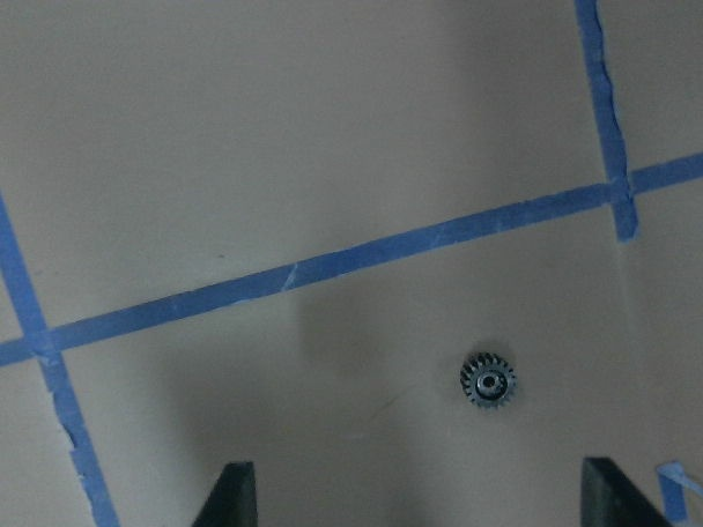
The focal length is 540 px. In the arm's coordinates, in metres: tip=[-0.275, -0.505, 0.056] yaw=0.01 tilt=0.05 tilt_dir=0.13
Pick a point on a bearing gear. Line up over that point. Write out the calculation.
Bearing gear: at (487, 375)
Going straight down, the gripper lands at: (395, 397)
Gap right in the picture ≈ 0.039 m
Gap up in the picture ≈ 0.010 m
Picture right, in the arm's axes = (cos(yaw), sin(yaw)) = (cos(0.01), sin(0.01)) = (1.000, 0.010)
Picture up, in the arm's axes = (-sin(yaw), cos(yaw)) = (-0.010, 1.000)
Move = gap right × picture right + gap up × picture up = 0.039 × (1.000, 0.010) + 0.010 × (-0.010, 1.000) = (0.039, 0.010) m
Goal = tip + move = (-0.275, -0.505) + (0.039, 0.010) = (-0.236, -0.495) m
Distance to move = √(0.039² + 0.010²) = 0.040 m
Already lined up (within 0.02 m)? 0.040 ≥ 0.02, so no
